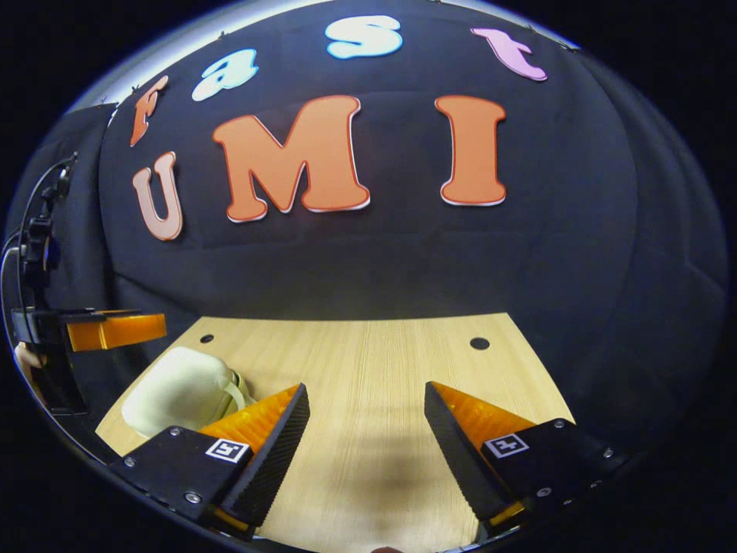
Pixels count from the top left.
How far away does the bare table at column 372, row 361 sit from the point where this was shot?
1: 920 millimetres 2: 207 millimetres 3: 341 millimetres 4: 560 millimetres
4
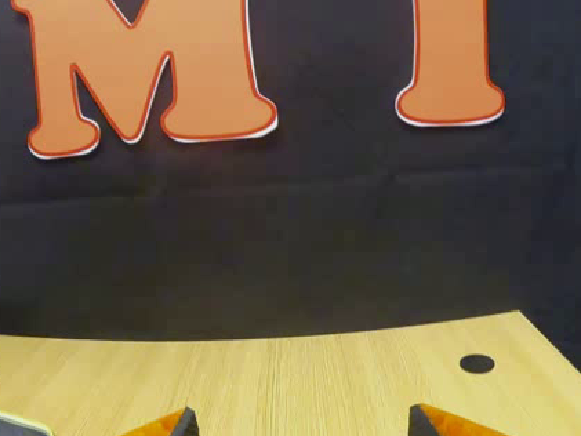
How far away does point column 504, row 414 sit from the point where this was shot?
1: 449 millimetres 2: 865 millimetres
1
